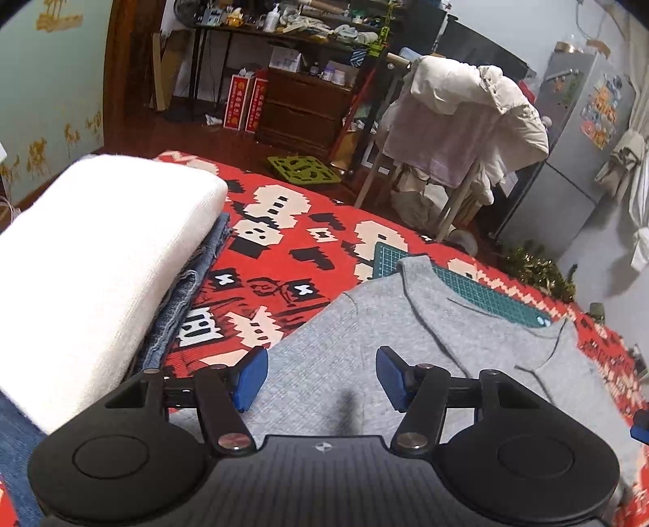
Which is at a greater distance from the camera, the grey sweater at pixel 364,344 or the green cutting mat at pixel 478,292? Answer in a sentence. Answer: That's the green cutting mat.
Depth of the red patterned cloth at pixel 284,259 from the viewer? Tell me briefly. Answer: Roughly 28.3 cm from the viewpoint.
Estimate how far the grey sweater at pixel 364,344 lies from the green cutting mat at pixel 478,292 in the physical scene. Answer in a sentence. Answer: I get 20.1 cm.
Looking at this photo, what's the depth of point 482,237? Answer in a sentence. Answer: It's about 162.8 cm away.
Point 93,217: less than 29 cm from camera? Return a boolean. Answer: true
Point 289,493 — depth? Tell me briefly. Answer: 4.6 cm or so.
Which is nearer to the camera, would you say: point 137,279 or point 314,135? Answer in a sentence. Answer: Point 137,279 is nearer.
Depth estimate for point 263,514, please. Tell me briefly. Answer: Roughly 4.0 cm from the viewpoint.
